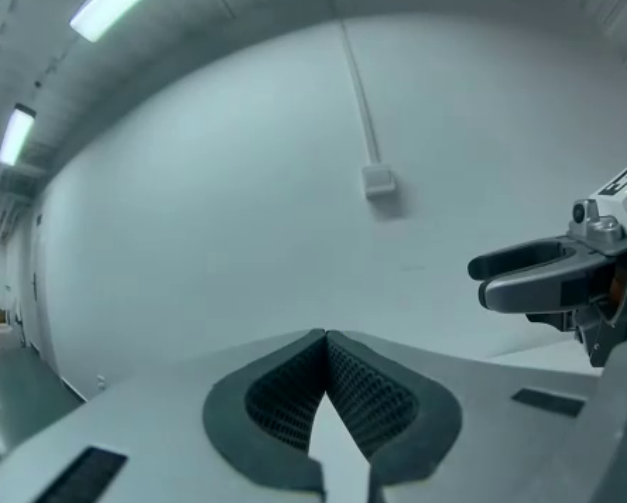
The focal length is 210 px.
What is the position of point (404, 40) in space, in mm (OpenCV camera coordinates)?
(362, -832, 572)

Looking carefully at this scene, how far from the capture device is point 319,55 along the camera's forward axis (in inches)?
25.95

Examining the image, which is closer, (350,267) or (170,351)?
(350,267)

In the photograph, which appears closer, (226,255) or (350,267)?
(350,267)

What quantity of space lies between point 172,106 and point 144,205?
538 mm

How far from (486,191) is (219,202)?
0.894 metres

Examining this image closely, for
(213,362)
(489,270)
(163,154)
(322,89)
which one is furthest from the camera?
(163,154)

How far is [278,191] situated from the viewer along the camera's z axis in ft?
2.234

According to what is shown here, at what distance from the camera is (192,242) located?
2.519ft

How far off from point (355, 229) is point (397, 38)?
2.656ft

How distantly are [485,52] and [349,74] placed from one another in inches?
23.11

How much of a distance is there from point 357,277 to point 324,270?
102 millimetres

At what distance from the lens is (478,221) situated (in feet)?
1.724

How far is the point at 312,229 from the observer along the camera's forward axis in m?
0.649

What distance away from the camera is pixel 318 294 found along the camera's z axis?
25.20 inches

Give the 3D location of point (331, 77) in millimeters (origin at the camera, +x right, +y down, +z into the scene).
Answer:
(62, -647, 645)

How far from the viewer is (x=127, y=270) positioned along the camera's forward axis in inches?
34.68

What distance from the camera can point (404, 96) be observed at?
0.578m

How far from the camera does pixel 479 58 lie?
49.8 cm

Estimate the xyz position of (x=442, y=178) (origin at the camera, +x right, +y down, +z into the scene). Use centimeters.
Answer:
(38.5, -21.0, 55.2)

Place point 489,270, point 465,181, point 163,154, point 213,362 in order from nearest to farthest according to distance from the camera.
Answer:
1. point 489,270
2. point 465,181
3. point 213,362
4. point 163,154

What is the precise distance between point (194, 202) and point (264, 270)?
41.0 centimetres

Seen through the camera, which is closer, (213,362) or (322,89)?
(322,89)
